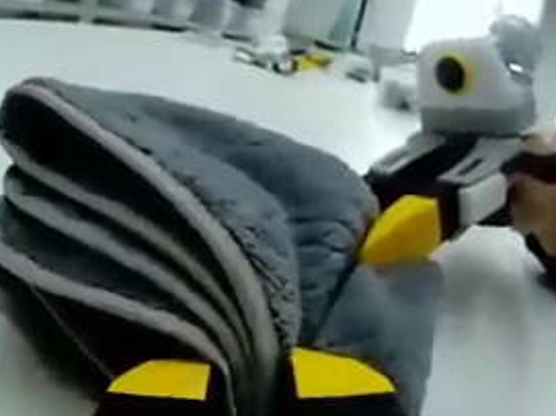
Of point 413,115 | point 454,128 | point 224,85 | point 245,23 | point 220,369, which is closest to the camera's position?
point 220,369

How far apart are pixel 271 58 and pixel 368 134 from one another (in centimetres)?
55.7

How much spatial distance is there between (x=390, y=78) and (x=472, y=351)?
106.3cm

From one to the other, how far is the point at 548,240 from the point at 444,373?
190mm

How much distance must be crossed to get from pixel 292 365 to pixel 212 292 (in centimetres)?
2.8

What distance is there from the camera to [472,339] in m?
0.239

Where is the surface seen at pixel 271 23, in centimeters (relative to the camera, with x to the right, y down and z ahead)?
(-5.2, -221.7, 492.3)

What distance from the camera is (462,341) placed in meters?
0.235

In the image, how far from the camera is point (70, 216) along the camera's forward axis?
0.119 m

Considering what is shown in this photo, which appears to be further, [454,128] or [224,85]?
[224,85]

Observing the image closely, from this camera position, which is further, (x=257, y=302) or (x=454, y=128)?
(x=454, y=128)

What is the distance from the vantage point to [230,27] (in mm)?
4241

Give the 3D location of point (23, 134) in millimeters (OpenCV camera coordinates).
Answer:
(-86, -23, 128)

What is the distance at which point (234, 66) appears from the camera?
102.5cm

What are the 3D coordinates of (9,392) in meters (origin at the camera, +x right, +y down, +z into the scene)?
(-0.091, 0.068, 0.121)

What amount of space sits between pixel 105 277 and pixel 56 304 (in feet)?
0.097

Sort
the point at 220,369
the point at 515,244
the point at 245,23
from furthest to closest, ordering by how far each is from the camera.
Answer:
1. the point at 245,23
2. the point at 515,244
3. the point at 220,369

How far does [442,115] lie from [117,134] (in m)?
0.229

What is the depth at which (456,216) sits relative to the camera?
0.218 metres

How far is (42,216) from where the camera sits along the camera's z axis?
120mm

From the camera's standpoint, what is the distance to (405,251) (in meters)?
0.209

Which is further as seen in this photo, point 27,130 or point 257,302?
point 27,130

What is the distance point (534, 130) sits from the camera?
25.7 centimetres
